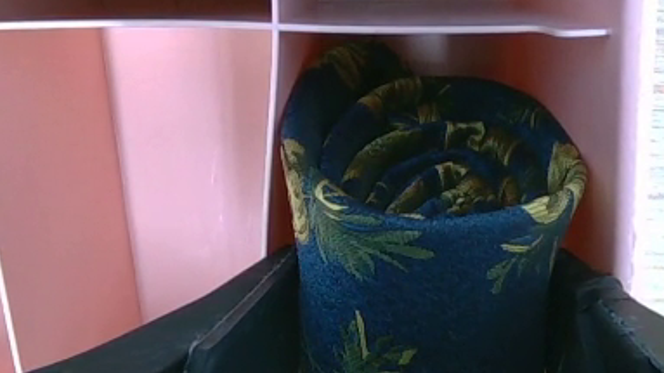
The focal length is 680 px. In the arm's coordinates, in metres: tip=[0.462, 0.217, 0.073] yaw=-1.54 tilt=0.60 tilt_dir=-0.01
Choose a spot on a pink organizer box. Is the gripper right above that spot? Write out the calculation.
Pink organizer box: pixel (77, 96)
Where the gripper would land: (416, 260)
Error right in the image ≈ -0.086 m
Error up in the image ≈ 0.031 m
Image right, in the arm's axes = (cos(yaw), sin(yaw)) = (cos(-1.54), sin(-1.54)) = (0.031, -1.000)
Image up, in the arm's axes = (-sin(yaw), cos(yaw)) = (1.000, 0.031)
Move = error right × image right + error up × image up = -0.086 × (0.031, -1.000) + 0.031 × (1.000, 0.031) = (0.028, 0.087) m
New position = tip + move = (0.462, 0.217) + (0.028, 0.087) = (0.490, 0.304) m
Distance to move = √(0.028² + 0.087²) = 0.091 m
Lined up (within 0.02 m)? 0.091 ≥ 0.02, so no
